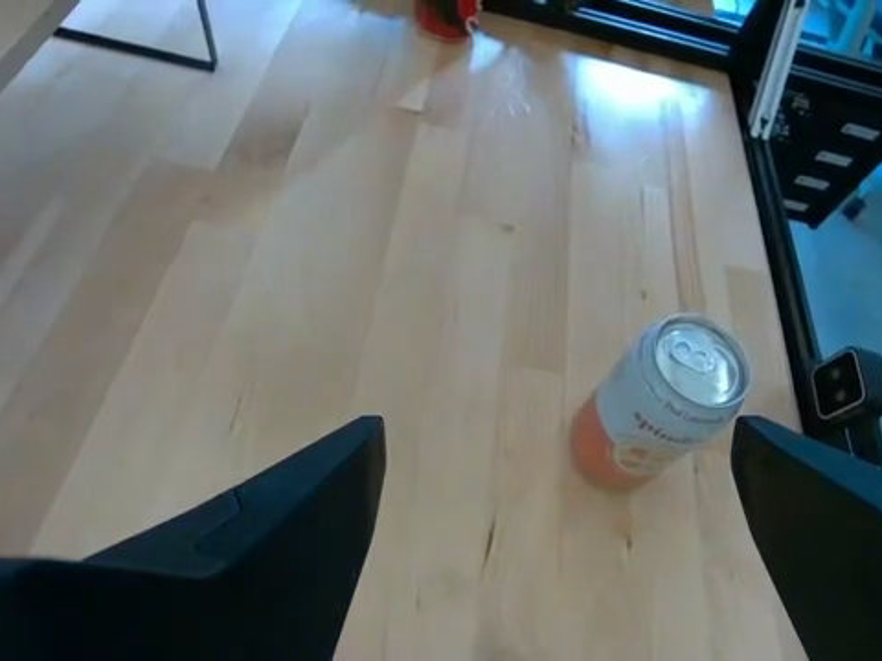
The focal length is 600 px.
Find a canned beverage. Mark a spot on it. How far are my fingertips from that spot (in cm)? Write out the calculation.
Where the fingertips would meet: at (554, 441), depth ≈ 11.0 cm
Canned beverage: at (667, 397), depth ≈ 29.5 cm
Ahead = object depth - fingertip depth = 29.5 - 11.0 = 18.5 cm
Right of the fingertips ≈ 7.3 cm
Down from the fingertips ≈ 1.1 cm
Straight-line distance = √(ahead² + right² + down²) = √(18.5² + 7.3² + 1.1²) = 19.9 cm
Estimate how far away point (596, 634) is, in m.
0.34
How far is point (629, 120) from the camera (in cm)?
59.5
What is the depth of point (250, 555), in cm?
6.3
